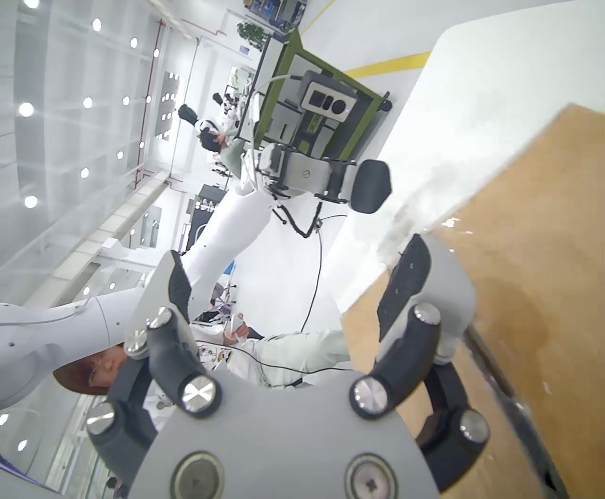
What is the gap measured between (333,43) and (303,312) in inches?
129.19

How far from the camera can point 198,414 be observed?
0.173 ft

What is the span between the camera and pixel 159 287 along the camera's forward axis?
9.3 centimetres

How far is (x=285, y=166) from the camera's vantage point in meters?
0.248

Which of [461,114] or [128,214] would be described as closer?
[461,114]

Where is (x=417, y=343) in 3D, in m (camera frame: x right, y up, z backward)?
(0.036, -0.029, -0.064)

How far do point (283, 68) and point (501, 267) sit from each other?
1.496 meters

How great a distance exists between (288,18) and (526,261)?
6.332 m

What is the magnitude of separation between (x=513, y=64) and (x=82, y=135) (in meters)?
6.018

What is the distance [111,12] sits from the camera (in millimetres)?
3668

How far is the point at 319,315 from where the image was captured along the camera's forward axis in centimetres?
161.6

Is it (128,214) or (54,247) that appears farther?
(128,214)

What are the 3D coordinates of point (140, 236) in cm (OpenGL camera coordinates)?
(-390.9, 13.5, -570.2)

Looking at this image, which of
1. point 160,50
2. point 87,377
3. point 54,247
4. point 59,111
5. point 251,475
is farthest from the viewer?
point 160,50

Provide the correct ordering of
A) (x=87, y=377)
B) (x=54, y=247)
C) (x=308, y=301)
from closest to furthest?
(x=87, y=377) → (x=308, y=301) → (x=54, y=247)

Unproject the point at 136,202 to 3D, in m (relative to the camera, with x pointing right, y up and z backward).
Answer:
(-3.898, 0.990, -5.529)

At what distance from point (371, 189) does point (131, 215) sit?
6504 millimetres

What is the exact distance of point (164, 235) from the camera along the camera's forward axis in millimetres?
5882

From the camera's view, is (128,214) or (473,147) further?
(128,214)

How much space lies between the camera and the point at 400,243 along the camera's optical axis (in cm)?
38.9

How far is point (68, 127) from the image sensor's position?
3.722m

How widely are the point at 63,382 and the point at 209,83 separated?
21.755ft

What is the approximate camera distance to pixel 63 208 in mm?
4100
